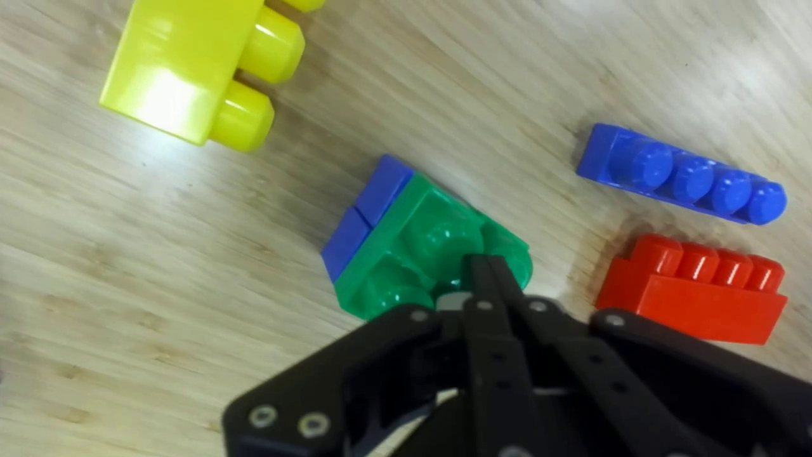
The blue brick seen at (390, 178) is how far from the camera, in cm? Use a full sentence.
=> The camera sees the blue brick seen at (390, 178) at a depth of 21.0 cm.
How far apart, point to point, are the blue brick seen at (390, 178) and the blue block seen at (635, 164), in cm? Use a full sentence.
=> A straight line from the blue brick seen at (390, 178) to the blue block seen at (635, 164) would be 13.2 cm long.
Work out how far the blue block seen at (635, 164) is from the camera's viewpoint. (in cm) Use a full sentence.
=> The camera is separated from the blue block seen at (635, 164) by 24.4 cm.
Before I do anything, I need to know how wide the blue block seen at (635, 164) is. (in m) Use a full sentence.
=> Width-wise, the blue block seen at (635, 164) comes in at 0.029 m.
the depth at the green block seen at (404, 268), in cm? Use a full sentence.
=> Seen from the camera, the green block seen at (404, 268) lies at a depth of 18.3 cm.
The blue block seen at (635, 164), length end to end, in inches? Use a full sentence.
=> Tip to tip, the blue block seen at (635, 164) measures about 5.1 in.
